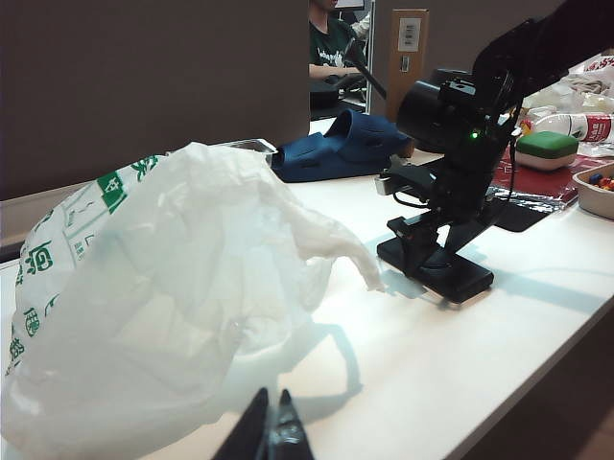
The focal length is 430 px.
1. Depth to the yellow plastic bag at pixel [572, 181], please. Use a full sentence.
No yellow plastic bag in view, so I can't say.
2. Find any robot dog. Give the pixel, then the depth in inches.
I don't see any robot dog in this image.
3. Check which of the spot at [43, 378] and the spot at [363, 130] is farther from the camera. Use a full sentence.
Ranking the spot at [43, 378] and the spot at [363, 130] by depth, the farther comes out as the spot at [363, 130].
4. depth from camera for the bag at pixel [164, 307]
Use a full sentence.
Looking through the camera, the bag at pixel [164, 307] is about 12.4in away.
